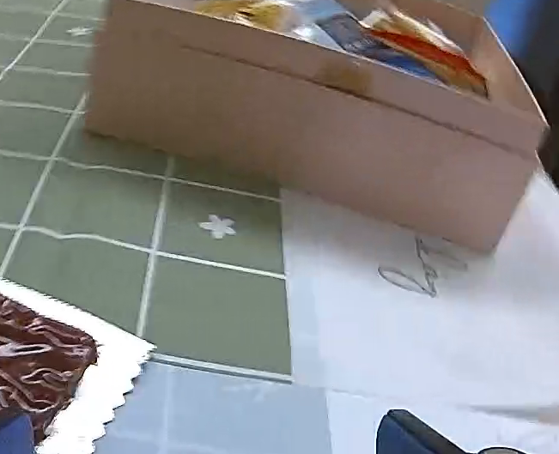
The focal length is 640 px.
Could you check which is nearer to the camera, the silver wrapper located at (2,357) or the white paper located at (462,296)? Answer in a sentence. Of the silver wrapper located at (2,357) and the white paper located at (462,296), the camera is closer to the silver wrapper.
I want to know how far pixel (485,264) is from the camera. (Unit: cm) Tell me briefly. In camera coordinates, pixel (485,264) has a depth of 28.0 cm.
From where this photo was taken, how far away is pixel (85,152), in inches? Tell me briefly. Pixel (85,152) sits 10.6 in from the camera.
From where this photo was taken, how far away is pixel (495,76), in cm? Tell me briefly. The camera is separated from pixel (495,76) by 35.2 cm.
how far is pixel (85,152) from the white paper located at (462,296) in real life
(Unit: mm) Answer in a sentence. The white paper located at (462,296) and pixel (85,152) are 171 mm apart.
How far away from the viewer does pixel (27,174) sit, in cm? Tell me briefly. Pixel (27,174) is at a depth of 24.6 cm.
